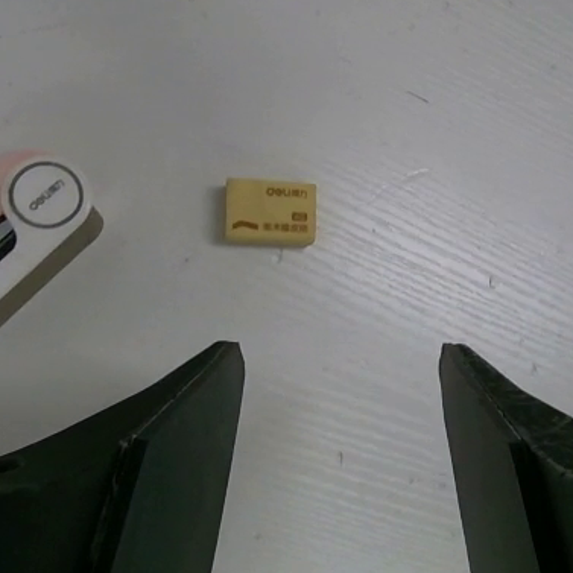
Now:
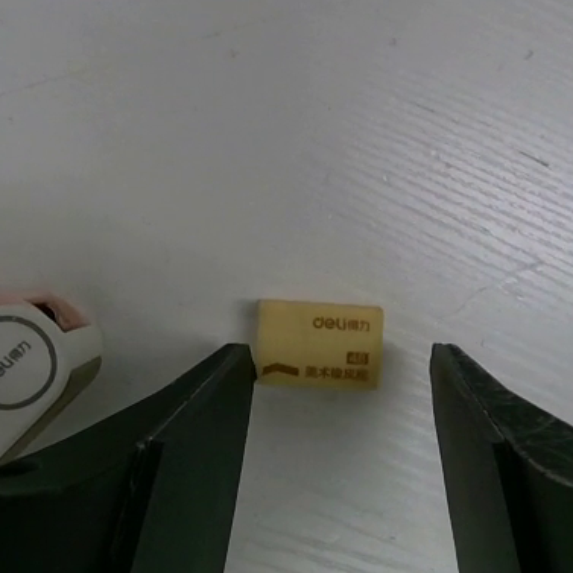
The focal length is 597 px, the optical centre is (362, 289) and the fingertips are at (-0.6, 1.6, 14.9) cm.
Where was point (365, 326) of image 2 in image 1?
[303, 194]
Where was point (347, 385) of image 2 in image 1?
[292, 238]
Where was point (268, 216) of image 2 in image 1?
[230, 126]
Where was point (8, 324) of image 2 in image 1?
[48, 167]
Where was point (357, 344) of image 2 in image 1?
[299, 206]
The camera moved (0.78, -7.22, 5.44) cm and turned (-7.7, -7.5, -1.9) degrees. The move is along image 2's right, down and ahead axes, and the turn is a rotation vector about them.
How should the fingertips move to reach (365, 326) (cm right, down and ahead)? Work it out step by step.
Same point in image 1: (303, 194)
Lens distortion: small
Corrected for the turn = (303, 194) rotated by (7.7, 7.5, 1.9) degrees = (385, 109)
Shift in y = 109 - 326 = -217 px
Pixels from centre = 109 - 289 = -180 px
Depth = (focal length * move down - pixels from centre * move ahead) / shift = (597 * (-7.22) - (-180) * 5.44) / (-217) = (-4310.34 - (-979.2)) / (-217) = -3331.14 / (-217) = 15.4 cm
Right of the camera = (x - centre x) * depth / focal length = (365 - 362) * 15.4 / 597 = 0.1 cm
Down from the camera = (y - centre y) * depth / focal length = (326 - 289) * 15.4 / 597 = 1.0 cm
Offset = (right, down, depth) - fingertips = (0.1, 1.0, 15.4) - (-0.6, 1.6, 14.9) = (0.7, -0.6, 0.5) cm
Between the fingers? maybe
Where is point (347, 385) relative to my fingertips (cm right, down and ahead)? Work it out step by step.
Same point in image 1: (292, 238)
Lens distortion: small
Corrected for the turn = (292, 238) rotated by (7.7, 7.5, 1.9) degrees = (373, 155)
Shift in y = 155 - 385 = -230 px
Pixels from centre = 155 - 289 = -134 px
Depth = (focal length * move down - pixels from centre * move ahead) / shift = (597 * (-7.22) - (-134) * 5.44) / (-230) = (-4310.34 - (-728.96)) / (-230) = -3581.38 / (-230) = 15.6 cm
Right of the camera = (x - centre x) * depth / focal length = (347 - 362) * 15.6 / 597 = -0.4 cm
Down from the camera = (y - centre y) * depth / focal length = (385 - 289) * 15.6 / 597 = 2.5 cm
Offset = (right, down, depth) - fingertips = (-0.4, 2.5, 15.6) - (-0.6, 1.6, 14.9) = (0.2, 0.9, 0.7) cm
Between the fingers? maybe
